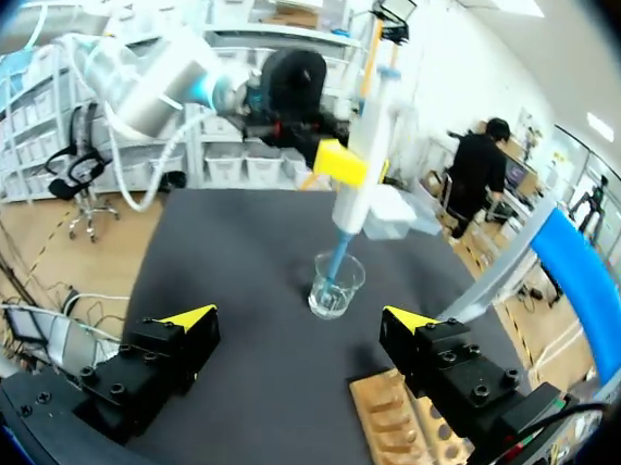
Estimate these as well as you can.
The distance between the camera and the surface at (411, 222) comes out to 46.8 centimeters.
The distance between the camera and the surface at (332, 243) comes out to 44.9 centimeters.
The distance between the camera and the surface at (168, 99) comes out to 22.0 centimeters.
The distance between the camera and the surface at (447, 148) comes out to 187.2 centimeters.
The distance between the camera and the surface at (321, 93) comes out to 21.5 centimeters.
The distance between the camera and the surface at (314, 111) comes out to 21.6 centimeters.
The estimated distance from the surface at (447, 148) to the surface at (168, 99) is 235.6 centimeters.
